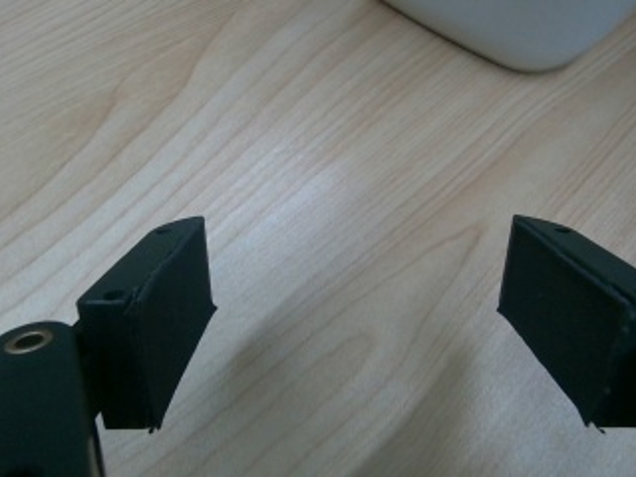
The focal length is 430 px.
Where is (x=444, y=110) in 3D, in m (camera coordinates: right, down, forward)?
(0.046, -0.046, 0.155)

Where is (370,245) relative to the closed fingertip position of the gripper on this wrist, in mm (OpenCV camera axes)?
(4, 0, 18)

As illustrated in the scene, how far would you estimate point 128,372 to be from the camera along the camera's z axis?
0.229 ft

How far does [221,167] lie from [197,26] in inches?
2.96

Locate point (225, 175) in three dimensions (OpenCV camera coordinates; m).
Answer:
(-0.030, -0.021, 0.143)

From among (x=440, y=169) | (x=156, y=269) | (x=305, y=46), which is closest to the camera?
(x=156, y=269)

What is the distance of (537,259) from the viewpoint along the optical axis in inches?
3.38

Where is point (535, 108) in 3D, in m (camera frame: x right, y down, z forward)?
(0.079, -0.047, 0.154)

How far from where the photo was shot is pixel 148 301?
7.1cm

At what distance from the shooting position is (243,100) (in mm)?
158

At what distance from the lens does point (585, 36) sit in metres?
0.16

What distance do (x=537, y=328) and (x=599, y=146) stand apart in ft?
0.30

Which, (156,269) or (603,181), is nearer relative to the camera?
(156,269)

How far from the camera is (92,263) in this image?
12.9 centimetres

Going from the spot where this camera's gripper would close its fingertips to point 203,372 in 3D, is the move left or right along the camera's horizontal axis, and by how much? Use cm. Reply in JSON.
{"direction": "left", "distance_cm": 4.1}

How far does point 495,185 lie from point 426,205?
0.03 meters

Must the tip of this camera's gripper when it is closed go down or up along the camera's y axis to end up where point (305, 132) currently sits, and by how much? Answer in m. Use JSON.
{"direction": "up", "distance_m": 0.039}

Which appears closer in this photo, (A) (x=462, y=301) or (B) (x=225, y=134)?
(A) (x=462, y=301)

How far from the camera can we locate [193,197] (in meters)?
0.14

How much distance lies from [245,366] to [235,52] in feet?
0.40

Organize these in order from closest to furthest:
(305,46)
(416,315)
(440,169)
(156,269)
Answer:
(156,269) < (416,315) < (440,169) < (305,46)

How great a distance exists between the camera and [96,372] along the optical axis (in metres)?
0.07

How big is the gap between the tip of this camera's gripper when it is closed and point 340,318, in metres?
0.02

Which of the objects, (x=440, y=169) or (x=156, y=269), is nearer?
(x=156, y=269)

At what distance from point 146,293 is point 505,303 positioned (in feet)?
0.29

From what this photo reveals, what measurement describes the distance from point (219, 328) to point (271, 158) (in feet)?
0.20

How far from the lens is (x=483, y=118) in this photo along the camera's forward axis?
6.01 inches
